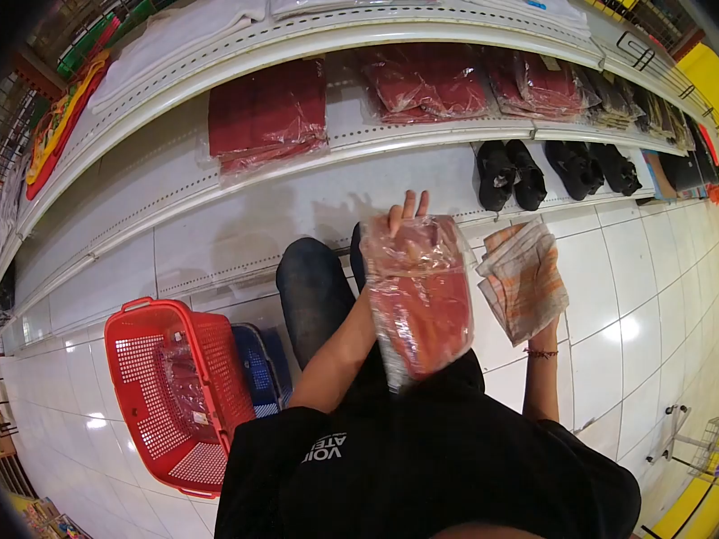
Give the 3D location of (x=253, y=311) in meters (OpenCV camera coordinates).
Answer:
(-0.341, 0.133, 0.841)

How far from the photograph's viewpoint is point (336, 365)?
37.0 cm

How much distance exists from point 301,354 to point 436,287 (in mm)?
294

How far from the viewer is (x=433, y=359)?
14.04 inches

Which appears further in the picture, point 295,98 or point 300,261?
point 300,261

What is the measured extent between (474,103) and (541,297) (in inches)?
13.14

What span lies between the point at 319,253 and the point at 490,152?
0.558m

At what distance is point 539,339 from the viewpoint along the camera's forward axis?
37.0cm

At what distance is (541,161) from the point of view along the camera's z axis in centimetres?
68.5

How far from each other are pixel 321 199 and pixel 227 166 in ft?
1.081

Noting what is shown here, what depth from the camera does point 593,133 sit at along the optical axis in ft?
1.382

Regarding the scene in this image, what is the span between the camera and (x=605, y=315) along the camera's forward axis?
2.605ft

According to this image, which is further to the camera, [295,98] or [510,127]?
[510,127]

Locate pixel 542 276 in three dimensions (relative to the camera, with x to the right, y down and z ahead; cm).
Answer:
(29.2, 0.8, 37.6)

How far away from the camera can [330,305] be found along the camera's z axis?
1.689ft

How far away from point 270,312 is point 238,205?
34.9 cm

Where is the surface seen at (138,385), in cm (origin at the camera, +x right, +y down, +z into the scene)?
(-52.0, 26.1, 44.8)

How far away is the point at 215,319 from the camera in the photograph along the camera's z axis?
513 millimetres

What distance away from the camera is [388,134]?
1.345 feet

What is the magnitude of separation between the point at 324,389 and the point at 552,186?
2.734 feet
